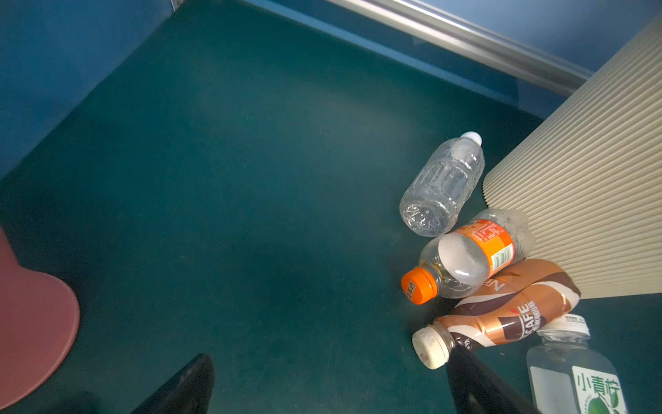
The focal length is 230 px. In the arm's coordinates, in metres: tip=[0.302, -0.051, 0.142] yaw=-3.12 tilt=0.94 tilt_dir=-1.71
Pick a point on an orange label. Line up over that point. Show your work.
Orange label: pixel (490, 236)
Where the gripper would land: (293, 352)
Offset right in the picture ≈ 0.185 m
Offset up in the picture ≈ 0.095 m
Picture right, in the arm's axes = (cos(yaw), sin(yaw)) = (cos(-3.12), sin(-3.12)) = (-1.000, -0.022)
Picture up, in the arm's axes = (-sin(yaw), cos(yaw)) = (0.022, -1.000)
Move = offset right * picture right + offset up * picture up = 0.185 * (-1.000, -0.022) + 0.095 * (0.022, -1.000) = (-0.183, -0.099) m
New position = tip + move = (0.302, -0.051) + (-0.183, -0.099) = (0.119, -0.150) m
Distance to move = sqrt((-0.183)^2 + (-0.099)^2) = 0.208 m
Lined up to begin with (within 0.02 m)? 0.208 >= 0.02, so no
